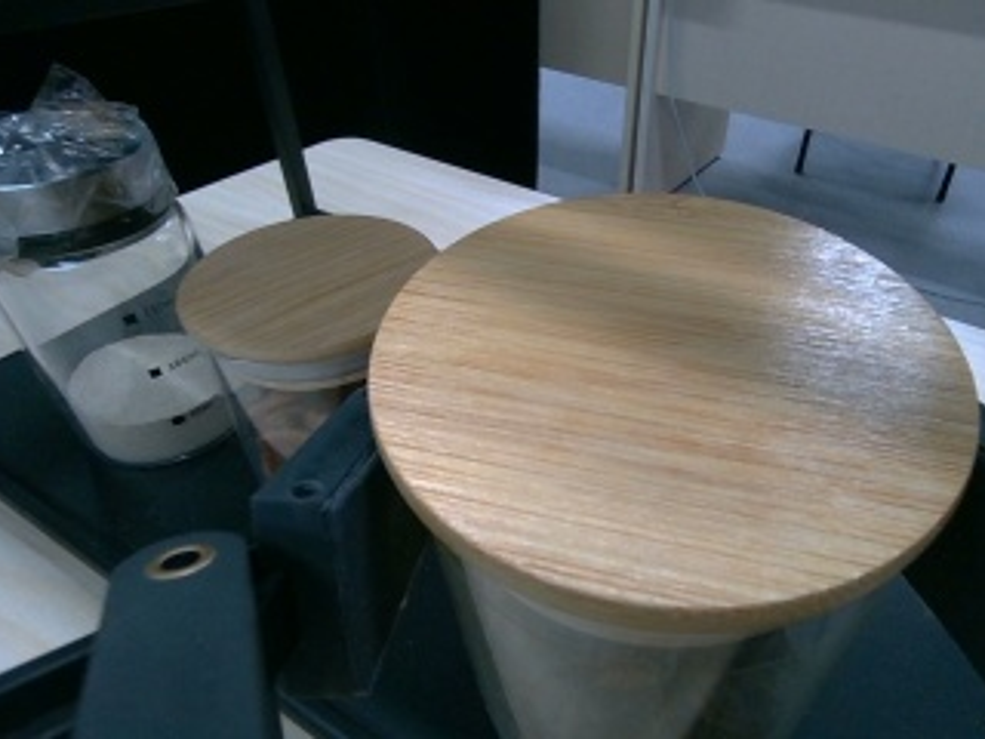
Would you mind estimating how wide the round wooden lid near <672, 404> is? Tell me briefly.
5.5cm or so.
